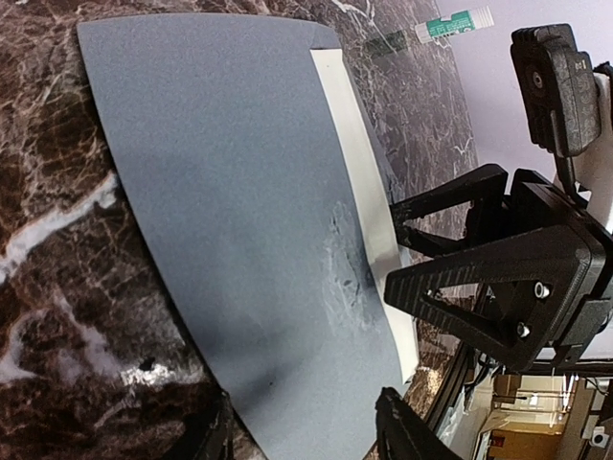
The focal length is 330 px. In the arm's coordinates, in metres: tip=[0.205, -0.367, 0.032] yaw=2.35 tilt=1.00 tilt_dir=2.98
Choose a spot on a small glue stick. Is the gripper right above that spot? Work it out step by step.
Small glue stick: at (471, 19)
Where the gripper would land: (265, 392)
Error right in the image ≈ 0.226 m
Error up in the image ≈ 0.288 m
Image right, in the arm's axes = (cos(yaw), sin(yaw)) = (cos(2.35), sin(2.35)) = (-0.703, 0.711)
Image up, in the arm's axes = (-sin(yaw), cos(yaw)) = (-0.711, -0.703)
Move = error right × image right + error up × image up = 0.226 × (-0.703, 0.711) + 0.288 × (-0.711, -0.703) = (-0.364, -0.042) m
Target = tip + move = (0.205, -0.367) + (-0.364, -0.042) = (-0.159, -0.409) m
Length of the move = √((-0.364)² + (-0.042)²) = 0.366 m
Lined up (within 0.02 m)? 0.366 ≥ 0.02, so no
